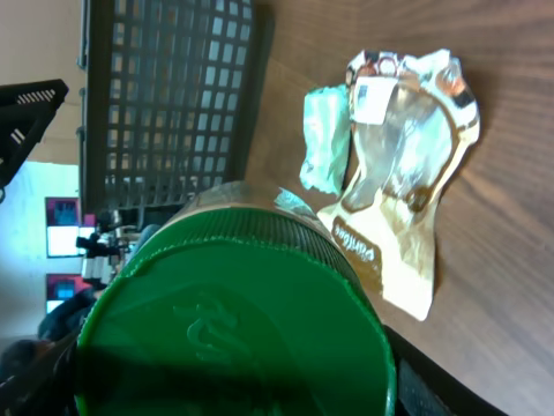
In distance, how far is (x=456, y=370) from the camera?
0.306 meters

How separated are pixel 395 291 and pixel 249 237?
308 mm

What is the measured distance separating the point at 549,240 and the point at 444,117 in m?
0.110

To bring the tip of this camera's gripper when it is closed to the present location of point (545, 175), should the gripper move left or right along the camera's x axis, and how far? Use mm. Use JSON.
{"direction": "right", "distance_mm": 181}

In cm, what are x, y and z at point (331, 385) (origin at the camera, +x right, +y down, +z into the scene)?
(1.0, 3.4, 7.3)

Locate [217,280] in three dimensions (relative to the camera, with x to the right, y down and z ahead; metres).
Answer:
(-0.011, 0.013, 0.069)

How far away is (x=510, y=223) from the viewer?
0.272 meters

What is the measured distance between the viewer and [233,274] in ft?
0.226

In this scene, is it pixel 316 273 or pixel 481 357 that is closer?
pixel 316 273

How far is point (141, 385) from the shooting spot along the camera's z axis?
0.073 metres

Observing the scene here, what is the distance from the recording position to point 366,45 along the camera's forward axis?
1.326ft

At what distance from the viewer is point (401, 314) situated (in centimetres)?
35.6

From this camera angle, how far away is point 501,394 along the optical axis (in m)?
0.275

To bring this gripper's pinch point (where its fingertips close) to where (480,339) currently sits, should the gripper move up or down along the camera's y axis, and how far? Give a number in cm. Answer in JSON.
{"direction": "down", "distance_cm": 6.3}

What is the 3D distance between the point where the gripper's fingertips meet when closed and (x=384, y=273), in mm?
272

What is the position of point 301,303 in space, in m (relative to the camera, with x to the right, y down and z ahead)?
(0.004, 0.018, 0.070)

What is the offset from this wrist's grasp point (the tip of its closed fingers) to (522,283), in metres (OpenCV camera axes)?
(0.173, 0.017, 0.170)

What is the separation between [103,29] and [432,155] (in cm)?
42.3

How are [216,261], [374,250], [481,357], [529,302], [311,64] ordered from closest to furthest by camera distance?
[216,261]
[529,302]
[481,357]
[374,250]
[311,64]

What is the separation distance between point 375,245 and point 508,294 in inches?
4.03

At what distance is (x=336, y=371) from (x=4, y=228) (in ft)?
12.596

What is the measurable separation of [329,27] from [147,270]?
1.533 feet

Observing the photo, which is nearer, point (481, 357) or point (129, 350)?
point (129, 350)

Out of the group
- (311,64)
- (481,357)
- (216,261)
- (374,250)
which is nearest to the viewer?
(216,261)

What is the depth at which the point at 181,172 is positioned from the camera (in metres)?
0.619

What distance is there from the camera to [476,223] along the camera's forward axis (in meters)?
0.295
